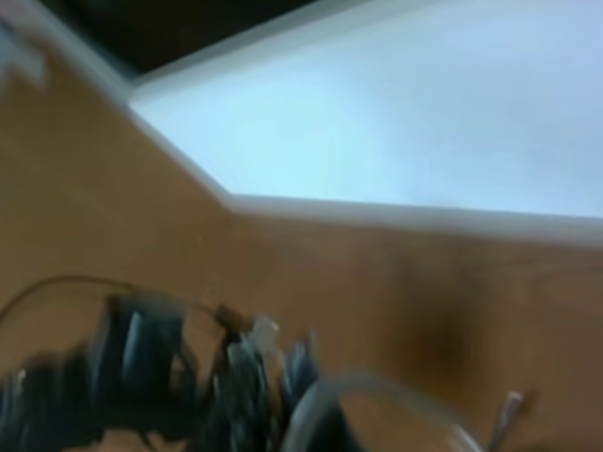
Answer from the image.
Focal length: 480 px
**Would the spot at pixel (76, 5) be farther from the viewpoint than the spot at pixel (47, 350)?**
Nope.

**What's the z-distance of the spot at pixel (239, 95) from the camera? In cm, please. Just the number.**
78.1

**I'd like the distance from the camera to the spot at pixel (593, 104). In cm, please. Just the number.**
47.1

**What depth does the camera see the spot at pixel (160, 426) at? In cm, please. Just the number.**
40.8

